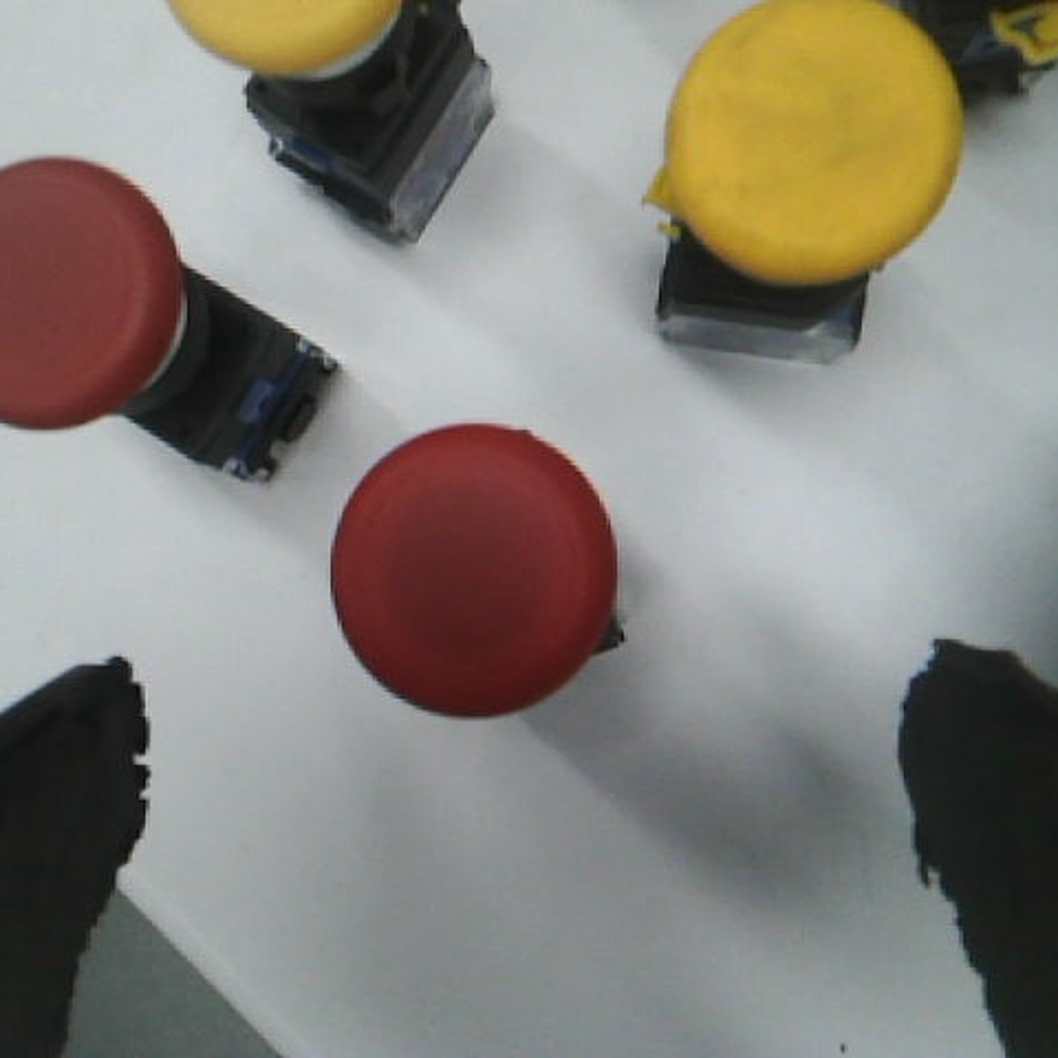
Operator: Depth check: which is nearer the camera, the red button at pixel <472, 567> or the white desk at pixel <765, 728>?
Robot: the red button
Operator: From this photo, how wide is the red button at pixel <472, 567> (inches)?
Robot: 1.5 inches
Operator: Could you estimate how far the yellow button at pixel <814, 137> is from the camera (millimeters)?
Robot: 140 millimeters
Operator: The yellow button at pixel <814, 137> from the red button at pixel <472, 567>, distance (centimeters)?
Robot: 7.1 centimeters
